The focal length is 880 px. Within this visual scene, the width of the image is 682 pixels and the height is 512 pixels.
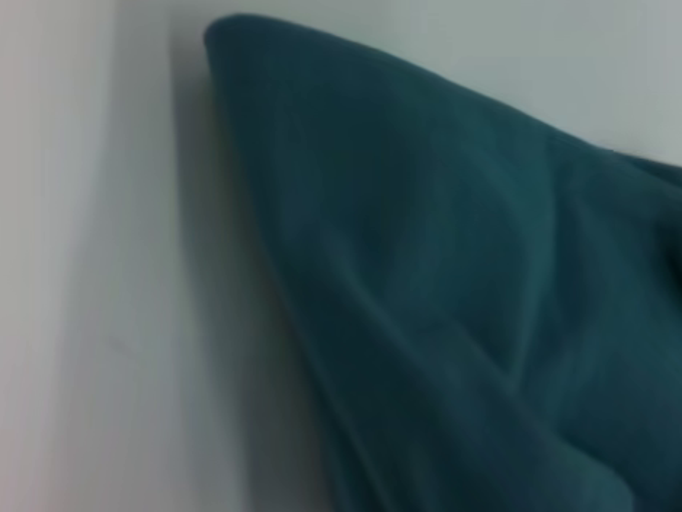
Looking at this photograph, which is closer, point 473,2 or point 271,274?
point 271,274

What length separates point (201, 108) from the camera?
242 mm

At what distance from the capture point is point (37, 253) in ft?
0.661

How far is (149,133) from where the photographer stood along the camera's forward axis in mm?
230

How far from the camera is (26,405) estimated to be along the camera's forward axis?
191 mm

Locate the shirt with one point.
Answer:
(480, 309)

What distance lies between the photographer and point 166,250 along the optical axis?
8.81 inches

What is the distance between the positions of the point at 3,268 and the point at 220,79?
7.5 centimetres

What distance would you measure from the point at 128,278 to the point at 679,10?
34.9 cm

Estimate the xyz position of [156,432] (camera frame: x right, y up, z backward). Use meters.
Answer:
(-0.043, -0.041, -0.209)

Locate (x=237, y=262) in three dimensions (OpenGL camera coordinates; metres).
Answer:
(-0.028, -0.002, -0.236)

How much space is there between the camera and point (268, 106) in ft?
0.750

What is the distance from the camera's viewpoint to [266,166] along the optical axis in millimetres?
226

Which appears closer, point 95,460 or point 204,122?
point 95,460

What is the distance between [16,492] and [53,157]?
7.6 cm

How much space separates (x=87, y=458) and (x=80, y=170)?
0.068 meters

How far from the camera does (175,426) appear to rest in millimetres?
213

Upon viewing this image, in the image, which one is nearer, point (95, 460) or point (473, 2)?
point (95, 460)
